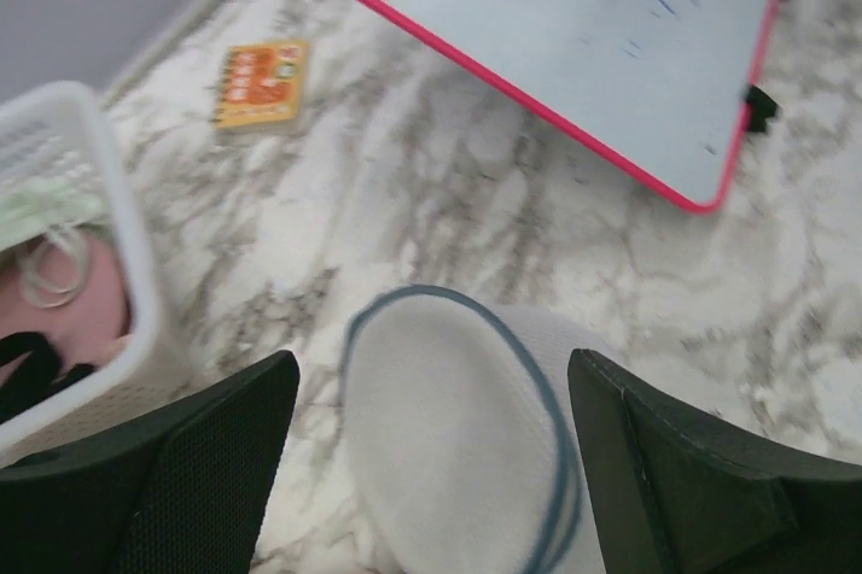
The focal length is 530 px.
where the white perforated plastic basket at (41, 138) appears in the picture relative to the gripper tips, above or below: above
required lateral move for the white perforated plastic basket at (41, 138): left
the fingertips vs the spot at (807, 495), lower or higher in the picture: higher
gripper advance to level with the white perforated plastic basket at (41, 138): 11 in
